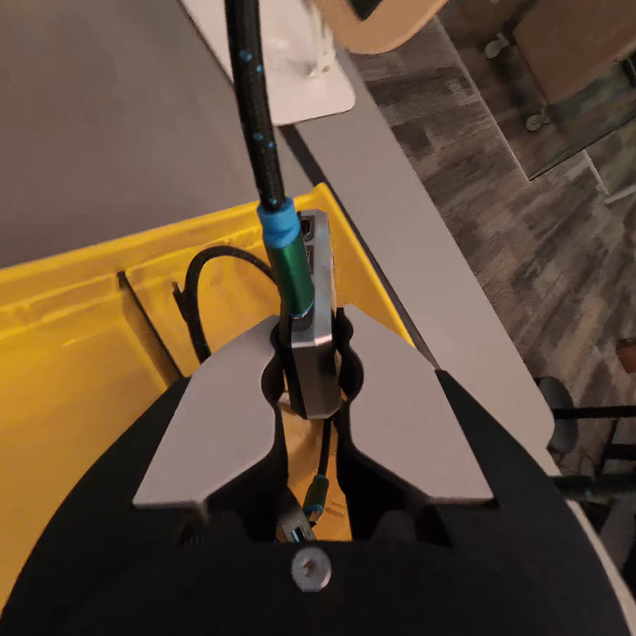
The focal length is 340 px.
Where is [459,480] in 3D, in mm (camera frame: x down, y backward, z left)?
(33, -65, -28)

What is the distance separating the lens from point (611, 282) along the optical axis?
8.609ft

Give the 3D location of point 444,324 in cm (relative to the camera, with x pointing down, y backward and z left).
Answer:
(1.2, -42.5, -16.0)

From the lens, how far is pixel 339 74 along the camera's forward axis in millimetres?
444

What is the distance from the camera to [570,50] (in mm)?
2168

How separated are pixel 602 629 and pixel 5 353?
277 millimetres

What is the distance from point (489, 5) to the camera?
245.4 cm

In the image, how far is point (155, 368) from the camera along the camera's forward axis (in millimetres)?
247

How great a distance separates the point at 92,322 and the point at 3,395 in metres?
0.065

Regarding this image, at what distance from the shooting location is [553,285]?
214.3 cm

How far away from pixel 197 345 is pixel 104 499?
0.156m

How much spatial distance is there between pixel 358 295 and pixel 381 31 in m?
0.184

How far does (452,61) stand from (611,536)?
8.669 ft

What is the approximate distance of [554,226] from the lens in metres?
2.370

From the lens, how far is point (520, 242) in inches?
81.41

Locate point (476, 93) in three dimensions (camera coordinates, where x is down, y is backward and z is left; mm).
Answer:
(-1463, -2316, -1047)

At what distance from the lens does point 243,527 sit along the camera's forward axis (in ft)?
0.185

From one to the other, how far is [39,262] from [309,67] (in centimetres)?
39.5
